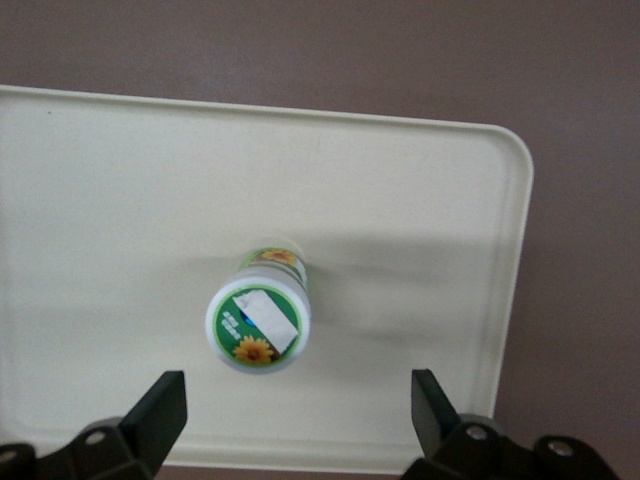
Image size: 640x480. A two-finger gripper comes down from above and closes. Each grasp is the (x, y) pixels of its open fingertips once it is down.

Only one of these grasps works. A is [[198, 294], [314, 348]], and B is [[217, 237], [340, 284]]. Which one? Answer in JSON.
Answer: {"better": "A", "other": "slips"}

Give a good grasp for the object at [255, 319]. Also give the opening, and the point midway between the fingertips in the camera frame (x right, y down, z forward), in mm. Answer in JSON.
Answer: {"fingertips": [[202, 286], [325, 325]], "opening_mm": 76, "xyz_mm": [-35, 39, 228]}

